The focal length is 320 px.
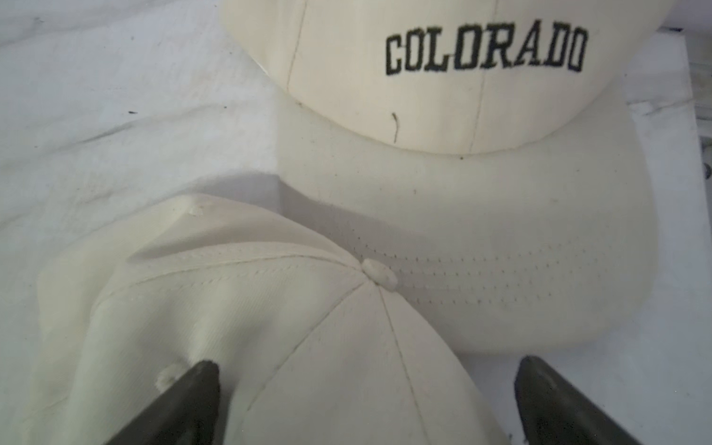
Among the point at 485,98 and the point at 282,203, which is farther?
the point at 282,203

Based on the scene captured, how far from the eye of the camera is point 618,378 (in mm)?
134

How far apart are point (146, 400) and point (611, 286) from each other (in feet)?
0.558

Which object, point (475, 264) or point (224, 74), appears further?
point (224, 74)

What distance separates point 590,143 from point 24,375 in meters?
0.279

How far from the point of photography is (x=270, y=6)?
0.497 ft

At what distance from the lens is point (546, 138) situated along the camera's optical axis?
0.142 m

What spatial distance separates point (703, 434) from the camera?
12.7 cm

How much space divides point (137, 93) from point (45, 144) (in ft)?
0.182

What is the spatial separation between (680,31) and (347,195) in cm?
23.1

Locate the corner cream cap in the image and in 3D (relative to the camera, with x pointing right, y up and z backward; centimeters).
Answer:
[455, 40], at (3.6, 6.1, -10.8)

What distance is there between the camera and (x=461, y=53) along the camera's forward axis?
110 mm

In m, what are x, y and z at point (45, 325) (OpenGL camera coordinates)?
(-0.140, -0.043, -0.152)

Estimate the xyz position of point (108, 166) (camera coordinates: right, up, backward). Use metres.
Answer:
(-0.134, 0.029, -0.175)

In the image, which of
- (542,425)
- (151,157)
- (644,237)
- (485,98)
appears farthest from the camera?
(151,157)

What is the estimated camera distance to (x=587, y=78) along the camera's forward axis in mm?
122

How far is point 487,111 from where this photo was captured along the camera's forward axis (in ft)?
0.405

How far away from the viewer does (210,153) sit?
17.3 cm
